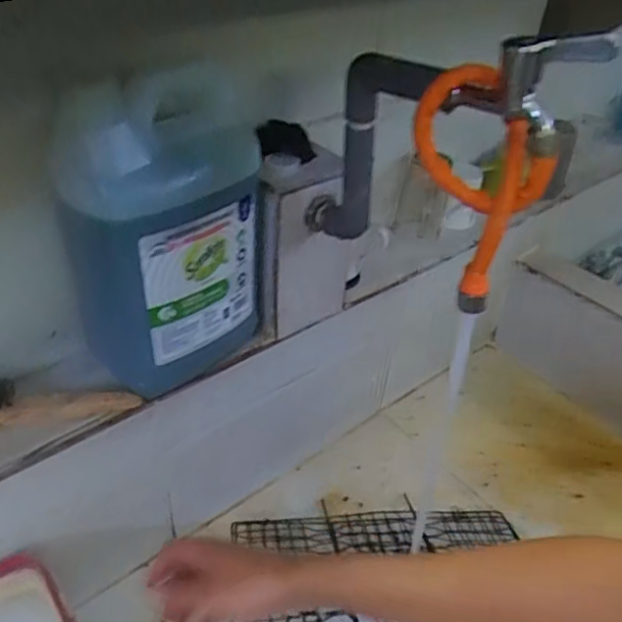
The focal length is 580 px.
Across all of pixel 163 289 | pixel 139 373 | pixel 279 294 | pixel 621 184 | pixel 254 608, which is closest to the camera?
pixel 254 608

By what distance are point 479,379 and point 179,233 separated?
70.1cm

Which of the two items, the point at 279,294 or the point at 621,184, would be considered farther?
the point at 621,184

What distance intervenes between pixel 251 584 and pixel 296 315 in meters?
0.32

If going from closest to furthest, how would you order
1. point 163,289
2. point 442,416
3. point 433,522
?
point 163,289, point 433,522, point 442,416

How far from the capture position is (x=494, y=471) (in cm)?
92.0

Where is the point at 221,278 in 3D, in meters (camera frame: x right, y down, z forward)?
(-0.087, -0.032, 0.566)

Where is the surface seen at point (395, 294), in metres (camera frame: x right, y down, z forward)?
(0.115, -0.022, 0.795)

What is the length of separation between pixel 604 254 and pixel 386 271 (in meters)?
0.64

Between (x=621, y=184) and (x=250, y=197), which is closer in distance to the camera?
(x=250, y=197)

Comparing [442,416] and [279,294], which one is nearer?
[279,294]

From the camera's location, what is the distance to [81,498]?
0.65m

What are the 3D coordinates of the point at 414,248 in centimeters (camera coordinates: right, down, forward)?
(14.6, -8.8, 82.2)

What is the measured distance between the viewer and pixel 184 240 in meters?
0.50

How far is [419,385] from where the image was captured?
1.03 m

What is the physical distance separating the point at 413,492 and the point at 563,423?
293 millimetres

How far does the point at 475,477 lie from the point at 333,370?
292 mm

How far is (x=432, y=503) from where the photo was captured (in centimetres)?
86.4

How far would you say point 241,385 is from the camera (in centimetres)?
72.3

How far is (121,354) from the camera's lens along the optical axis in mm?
576

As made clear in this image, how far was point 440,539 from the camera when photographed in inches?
31.35

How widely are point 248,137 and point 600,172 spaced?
74.9 cm

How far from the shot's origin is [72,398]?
0.59m
